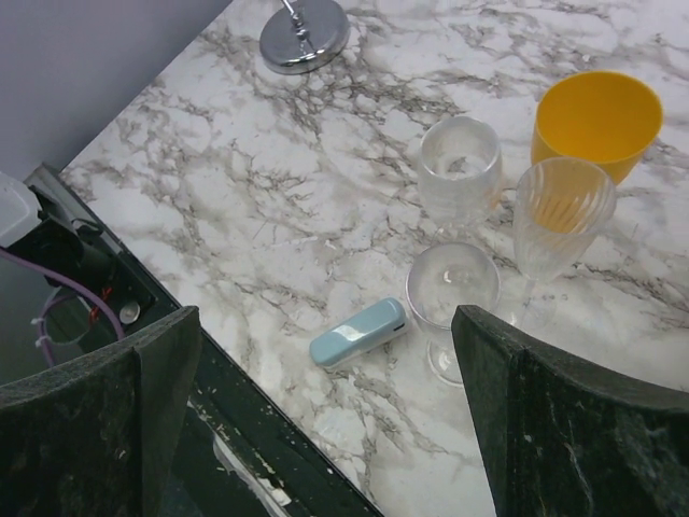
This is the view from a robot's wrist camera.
**Question:** To approach the yellow cup, should a gripper at the image's centre head right or left in the picture?
**Answer:** right

**Question:** Which way should the camera pan to bring the yellow cup to the middle of the frame: right or left?
**Answer:** right

